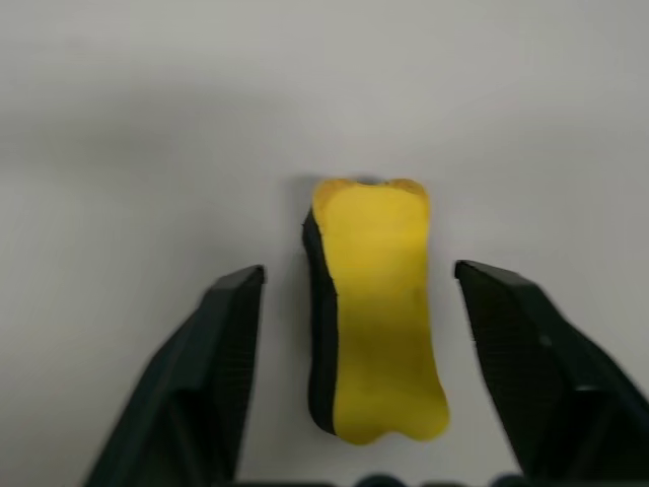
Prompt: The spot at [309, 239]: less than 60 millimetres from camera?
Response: No

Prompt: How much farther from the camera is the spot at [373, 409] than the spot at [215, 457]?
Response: 38 millimetres

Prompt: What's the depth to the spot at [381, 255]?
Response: 117 millimetres

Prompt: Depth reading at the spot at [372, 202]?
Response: 120 millimetres

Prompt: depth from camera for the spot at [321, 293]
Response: 119 millimetres

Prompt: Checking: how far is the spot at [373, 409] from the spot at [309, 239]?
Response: 52 millimetres

